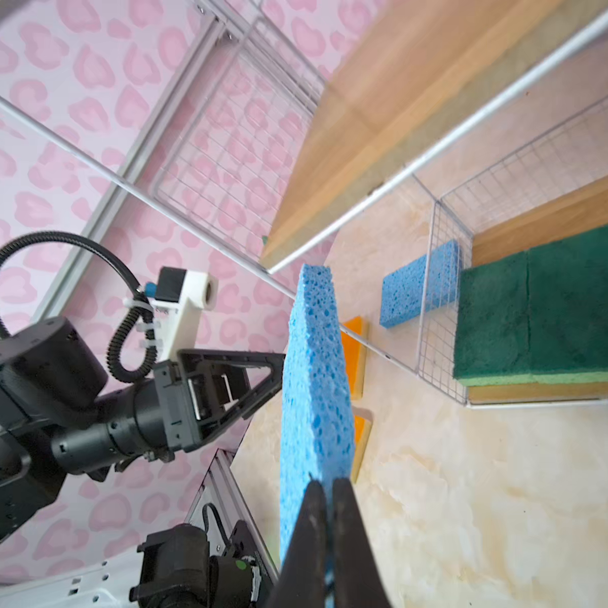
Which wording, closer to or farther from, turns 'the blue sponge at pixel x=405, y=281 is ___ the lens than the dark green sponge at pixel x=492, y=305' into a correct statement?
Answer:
farther from
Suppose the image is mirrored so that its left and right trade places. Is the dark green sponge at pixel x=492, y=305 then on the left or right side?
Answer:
left
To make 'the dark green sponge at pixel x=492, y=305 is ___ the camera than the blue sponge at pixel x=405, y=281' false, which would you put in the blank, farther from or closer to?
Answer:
farther from
